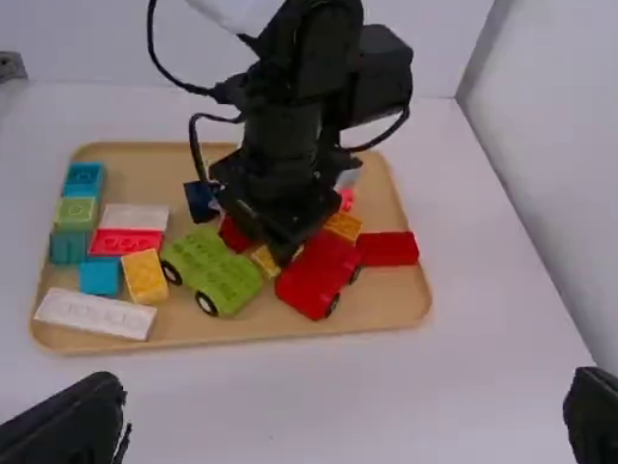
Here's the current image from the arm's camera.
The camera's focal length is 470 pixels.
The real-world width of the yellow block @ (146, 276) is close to 0.03 meters.
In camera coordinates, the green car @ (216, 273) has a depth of 0.45 meters.
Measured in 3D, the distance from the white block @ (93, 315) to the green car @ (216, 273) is 0.11 meters.
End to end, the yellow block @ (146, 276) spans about 0.05 meters.
